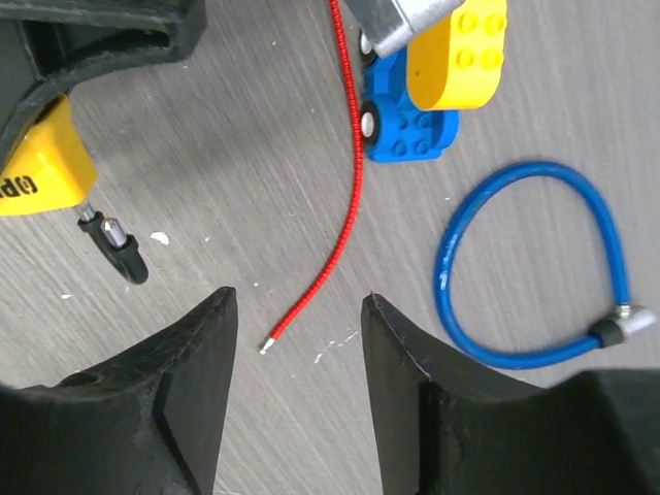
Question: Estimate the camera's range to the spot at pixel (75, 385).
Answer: approx. 2.8 inches

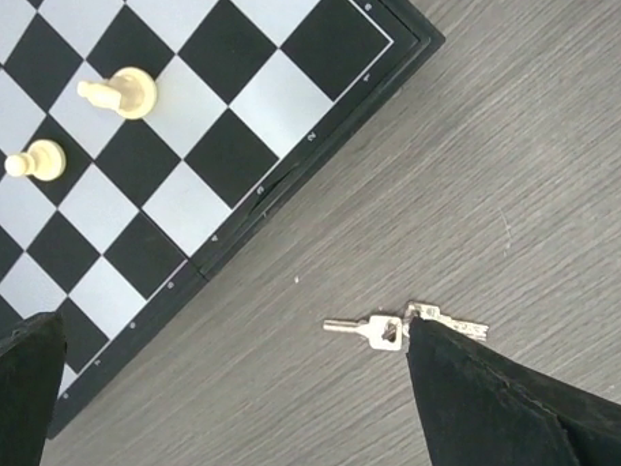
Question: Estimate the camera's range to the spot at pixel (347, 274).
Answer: approx. 12.1 inches

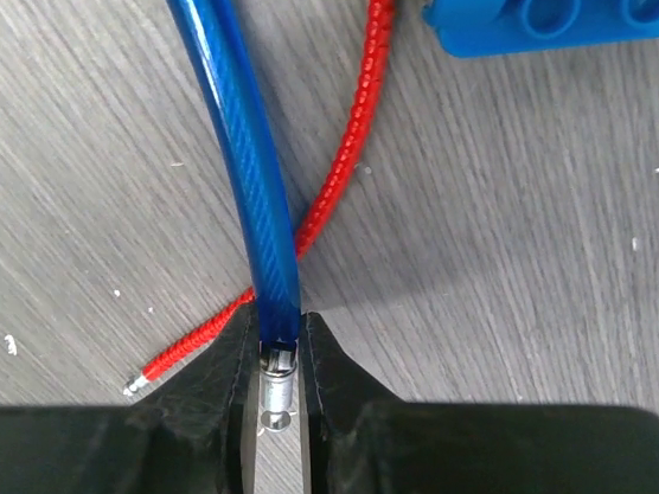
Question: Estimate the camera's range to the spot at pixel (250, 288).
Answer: approx. 6.0 inches

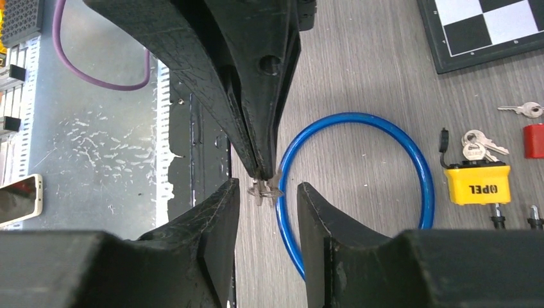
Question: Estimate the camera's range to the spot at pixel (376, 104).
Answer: approx. 12.7 inches

